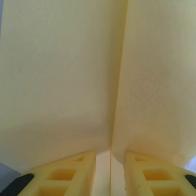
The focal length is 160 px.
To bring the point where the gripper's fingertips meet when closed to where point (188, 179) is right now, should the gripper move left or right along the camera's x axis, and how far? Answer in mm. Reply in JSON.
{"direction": "right", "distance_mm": 28}

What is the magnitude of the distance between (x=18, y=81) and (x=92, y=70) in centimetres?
2.9

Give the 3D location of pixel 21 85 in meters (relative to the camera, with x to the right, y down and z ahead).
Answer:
(-0.027, -0.004, 0.058)

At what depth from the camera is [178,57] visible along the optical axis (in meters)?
0.086

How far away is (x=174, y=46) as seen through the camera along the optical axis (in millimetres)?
85

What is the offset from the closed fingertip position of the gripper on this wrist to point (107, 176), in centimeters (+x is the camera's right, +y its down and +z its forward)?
(0.0, 1.5, 0.8)

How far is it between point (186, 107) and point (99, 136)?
0.176ft

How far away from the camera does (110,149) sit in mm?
94

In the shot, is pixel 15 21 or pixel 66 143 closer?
pixel 15 21

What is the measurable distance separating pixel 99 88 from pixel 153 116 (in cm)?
3.5

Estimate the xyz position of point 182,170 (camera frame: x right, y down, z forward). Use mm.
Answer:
(35, 31, 64)

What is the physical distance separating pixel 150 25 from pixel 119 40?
1.8cm

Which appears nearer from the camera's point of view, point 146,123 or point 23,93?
point 23,93

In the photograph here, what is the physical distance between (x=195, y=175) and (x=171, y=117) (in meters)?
0.034

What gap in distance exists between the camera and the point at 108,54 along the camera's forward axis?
0.241 ft

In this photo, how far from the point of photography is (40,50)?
0.057 metres

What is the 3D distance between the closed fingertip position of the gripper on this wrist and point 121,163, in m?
0.010

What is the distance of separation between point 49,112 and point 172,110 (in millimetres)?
66

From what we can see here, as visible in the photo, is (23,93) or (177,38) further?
(177,38)

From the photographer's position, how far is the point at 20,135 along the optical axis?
6.3 centimetres

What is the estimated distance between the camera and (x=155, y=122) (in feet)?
0.287

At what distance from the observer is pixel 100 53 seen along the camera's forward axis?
70mm

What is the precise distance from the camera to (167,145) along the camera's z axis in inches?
3.52

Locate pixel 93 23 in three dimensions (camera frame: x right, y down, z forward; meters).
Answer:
(-0.002, -0.030, 0.064)
